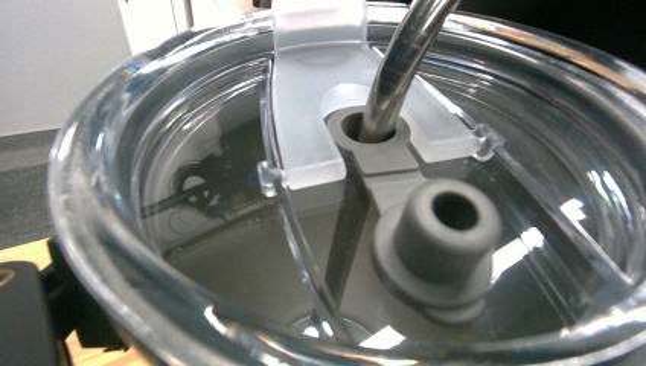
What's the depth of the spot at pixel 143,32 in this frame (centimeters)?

142.4 centimeters.

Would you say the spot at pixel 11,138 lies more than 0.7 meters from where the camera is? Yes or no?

Yes.

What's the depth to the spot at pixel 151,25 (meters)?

1.453 meters.

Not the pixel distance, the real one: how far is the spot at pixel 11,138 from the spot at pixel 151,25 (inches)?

30.3 inches.

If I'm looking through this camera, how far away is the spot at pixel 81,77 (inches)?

54.3 inches.

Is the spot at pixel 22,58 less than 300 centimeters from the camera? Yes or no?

Yes.

